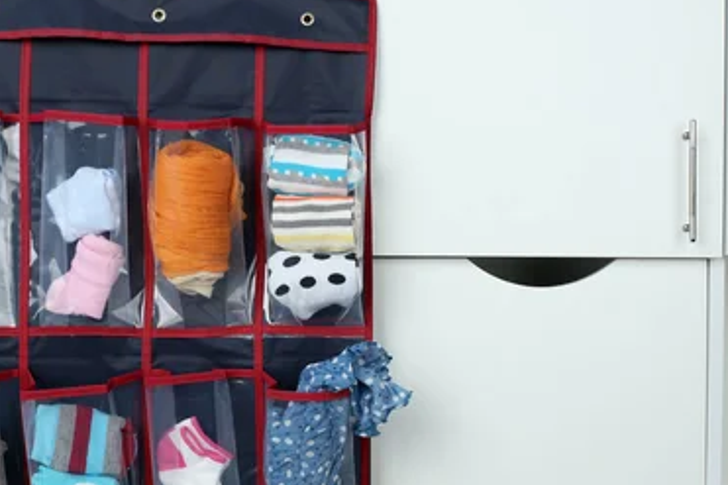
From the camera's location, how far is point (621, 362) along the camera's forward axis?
1.53 m

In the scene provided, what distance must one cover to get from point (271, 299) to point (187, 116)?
0.31 metres

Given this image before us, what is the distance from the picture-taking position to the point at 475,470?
4.96 feet

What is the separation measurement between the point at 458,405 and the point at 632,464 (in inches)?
11.9

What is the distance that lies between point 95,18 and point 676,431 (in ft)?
3.66

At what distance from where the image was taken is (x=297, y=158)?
4.77 ft

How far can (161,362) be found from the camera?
1.50 meters

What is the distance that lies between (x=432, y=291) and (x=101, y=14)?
2.16 feet

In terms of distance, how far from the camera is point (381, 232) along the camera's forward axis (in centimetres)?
151

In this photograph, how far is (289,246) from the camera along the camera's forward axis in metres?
1.45

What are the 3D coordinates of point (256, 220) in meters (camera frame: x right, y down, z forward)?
(-0.17, -0.03, 1.52)

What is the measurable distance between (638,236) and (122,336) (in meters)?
0.82

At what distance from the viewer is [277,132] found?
1.50 metres

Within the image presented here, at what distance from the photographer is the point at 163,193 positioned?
1435 mm

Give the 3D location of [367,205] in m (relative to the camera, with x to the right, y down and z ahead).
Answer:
(0.01, -0.06, 1.50)

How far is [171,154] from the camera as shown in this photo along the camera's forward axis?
1452 mm

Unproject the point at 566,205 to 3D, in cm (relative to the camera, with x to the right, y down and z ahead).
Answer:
(32, -6, 152)

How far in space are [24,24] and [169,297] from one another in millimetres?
462
